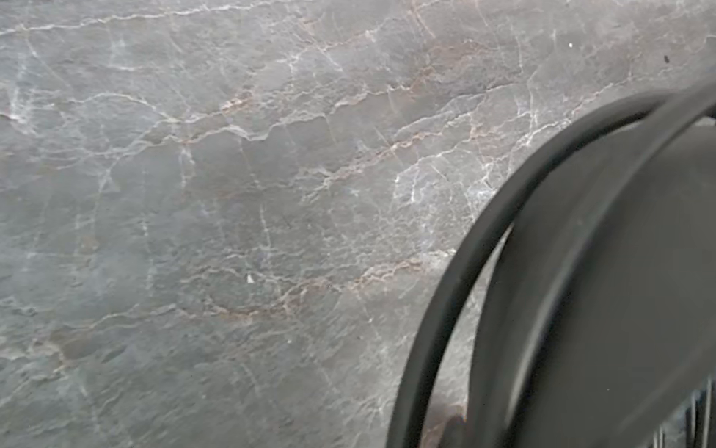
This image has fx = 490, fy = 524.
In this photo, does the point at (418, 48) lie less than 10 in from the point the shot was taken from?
Yep.
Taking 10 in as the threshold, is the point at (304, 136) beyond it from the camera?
Nope.
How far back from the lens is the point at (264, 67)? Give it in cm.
18.0 cm.
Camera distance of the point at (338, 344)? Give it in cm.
17.0 cm.
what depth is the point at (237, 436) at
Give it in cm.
16.4 cm.
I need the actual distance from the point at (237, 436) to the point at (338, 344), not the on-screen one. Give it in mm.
35 mm.
